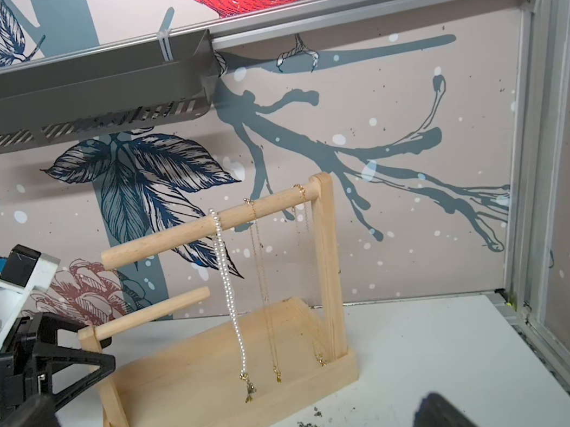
depth of the spot at pixel (x=184, y=403)
Give it in inches. Answer in JSON.
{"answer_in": 18.3}
the depth at the spot at pixel (x=112, y=39) in inches? Answer in JSON.
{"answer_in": 19.7}
How much larger is the depth of the spot at pixel (x=438, y=229) than that of the spot at pixel (x=263, y=412) in inches? Answer in JSON.
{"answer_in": 7.3}
Tell me the distance from the camera to the spot at pixel (x=145, y=155). Give it in inches. Answer in JSON.
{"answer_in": 22.2}
How far off is the spot at pixel (x=212, y=391) from whoever took this picture in inches? Answer in JSON.
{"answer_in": 18.8}
Give me the depth of the spot at pixel (x=108, y=36). Give it in inches. Answer in JSON.
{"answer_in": 19.6}
Can you measure the spot at pixel (x=184, y=403) to the spot at pixel (x=263, y=412) in inches? Answer in JSON.
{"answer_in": 4.5}
